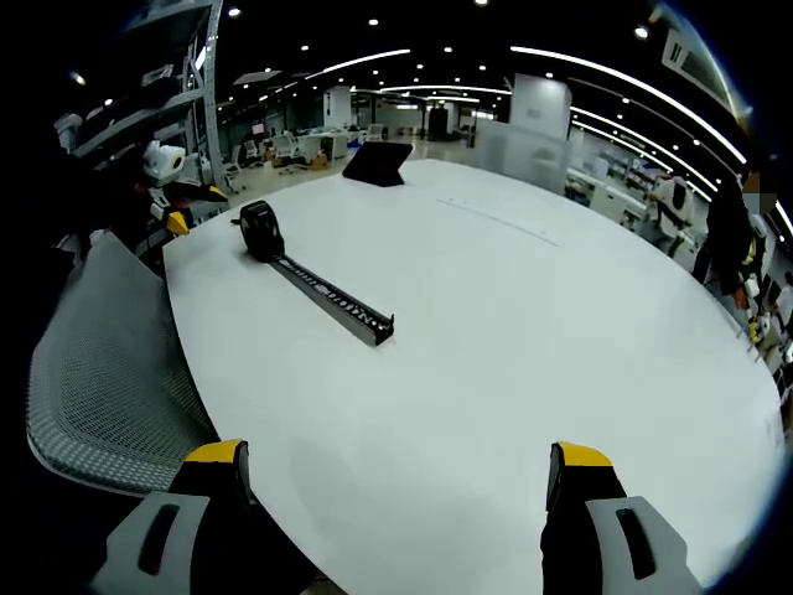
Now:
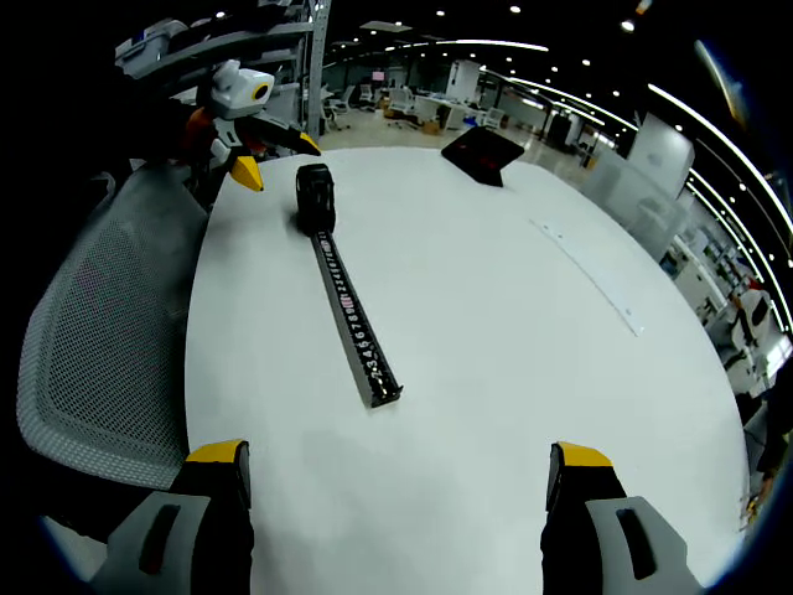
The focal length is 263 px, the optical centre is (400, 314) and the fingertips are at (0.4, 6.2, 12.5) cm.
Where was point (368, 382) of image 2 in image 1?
[366, 327]
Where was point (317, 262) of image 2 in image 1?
[283, 275]
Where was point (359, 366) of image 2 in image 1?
[353, 323]
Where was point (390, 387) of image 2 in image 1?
[383, 323]
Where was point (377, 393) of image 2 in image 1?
[376, 331]
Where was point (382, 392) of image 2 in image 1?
[379, 329]
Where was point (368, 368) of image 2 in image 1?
[361, 319]
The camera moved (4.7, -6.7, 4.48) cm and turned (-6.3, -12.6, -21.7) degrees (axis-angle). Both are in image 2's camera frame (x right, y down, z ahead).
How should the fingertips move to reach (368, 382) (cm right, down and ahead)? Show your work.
Match in image 1: (366, 327)
Lens distortion: small
Without the rotation = (366, 327) rotated by (6.3, 12.6, 21.7) degrees = (426, 296)
Shift in y = 296 − 382 = -86 px
Pixels from centre = 296 − 314 = -18 px
Depth = (focal length × move down − pixels from centre × move ahead) / shift = (263 × (-6.7) − (-18) × 4.48) / (-86) = (-1762.1 − (-80.64)) / (-86) = -1681.46 / (-86) = 19.6 cm
Right of the camera ≈ -2.4 cm
Down from the camera ≈ 5.2 cm
Offset = (right, down, depth) − fingertips = (-2.4, 5.2, 19.6) − (0.4, 6.2, 12.5) = (-2.8, -1.0, 7.1) cm
Between the fingers? no
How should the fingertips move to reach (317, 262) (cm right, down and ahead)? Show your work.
Match in image 1: (283, 275)
Lens distortion: too large to triangulate
Depth ≈ 28.1 cm
Right of the camera ≈ -9.3 cm
Down from the camera ≈ -5.9 cm
Offset = (right, down, depth) − fingertips = (-9.3, -5.9, 28.1) − (0.4, 6.2, 12.5) = (-9.7, -12.1, 15.6) cm
Between the fingers? no
